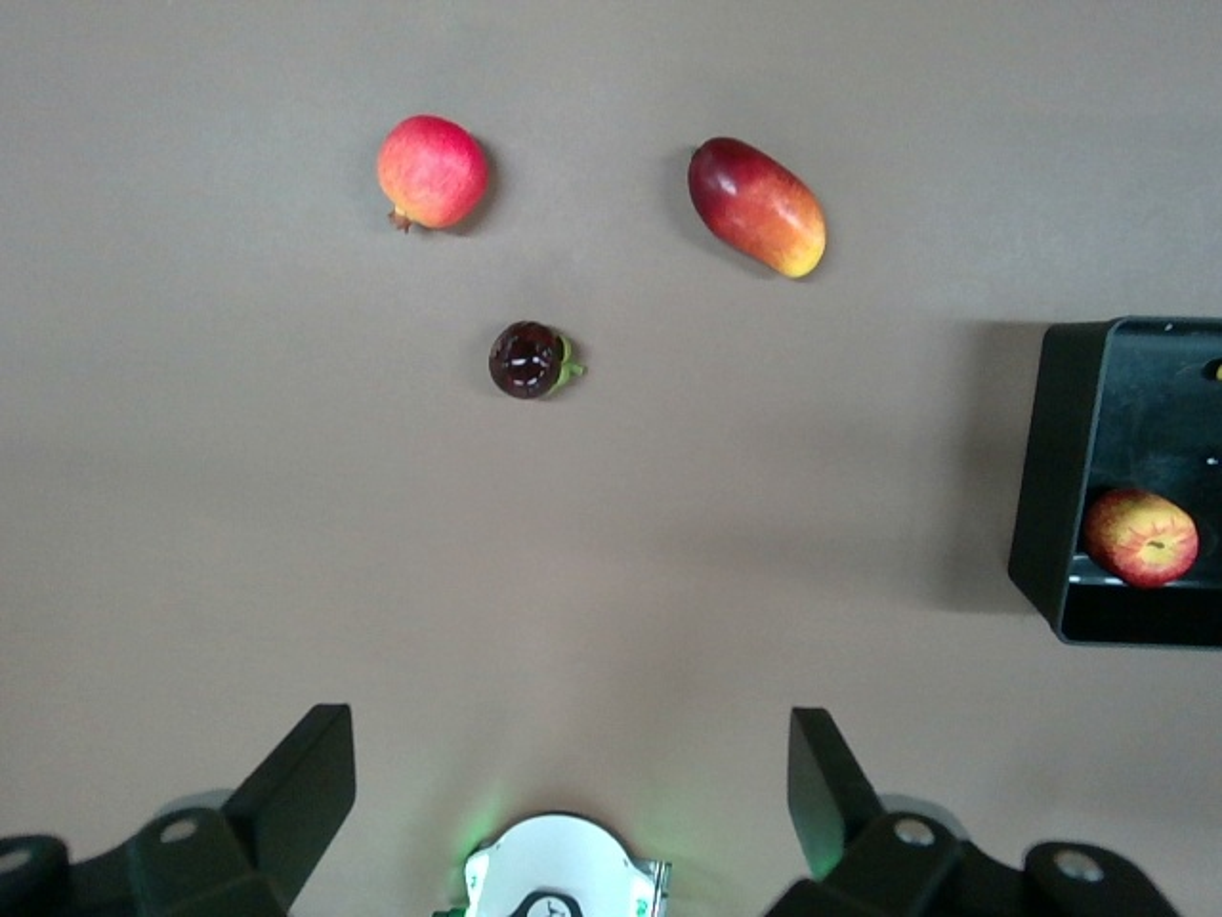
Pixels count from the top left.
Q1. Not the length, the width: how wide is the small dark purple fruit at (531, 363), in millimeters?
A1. roughly 64 mm

